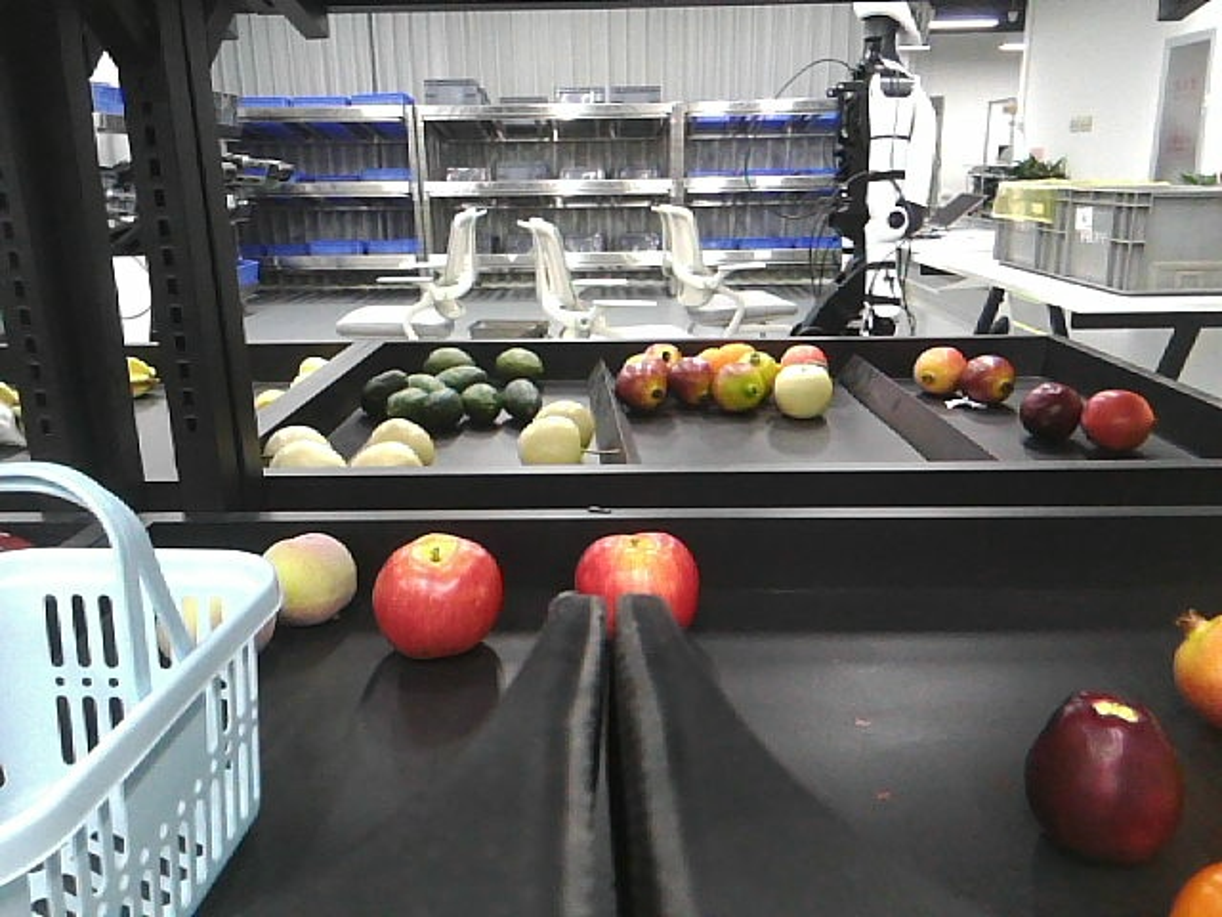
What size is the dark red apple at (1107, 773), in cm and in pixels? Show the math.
Physical size ≈ 8.4 cm
Opposite edges: (1081, 854), (1131, 703)
Apparent size = √((1131 - 1081)² + (854 - 703)²) = 159 px
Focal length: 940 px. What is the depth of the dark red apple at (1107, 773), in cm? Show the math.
Depth = focal length · physical size / apparent size = 940 · 8.4 / 159 = 49.7 cm
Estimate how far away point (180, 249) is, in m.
0.812
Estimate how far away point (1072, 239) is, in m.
2.193
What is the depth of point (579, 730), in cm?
8.4
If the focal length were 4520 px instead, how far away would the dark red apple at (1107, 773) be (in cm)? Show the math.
Depth = focal length · physical size / apparent size = 4520 · 8.4 / 159 = 238.8 cm
